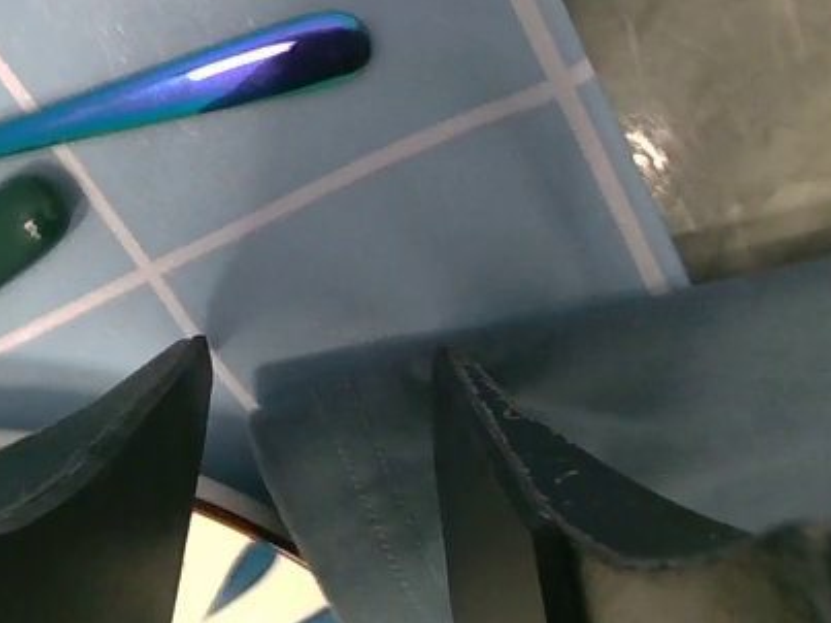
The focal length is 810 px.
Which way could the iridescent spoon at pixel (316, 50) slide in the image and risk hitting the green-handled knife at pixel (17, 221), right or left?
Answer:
Left.
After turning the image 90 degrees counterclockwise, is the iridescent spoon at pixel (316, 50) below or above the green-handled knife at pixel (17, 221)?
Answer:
Above.
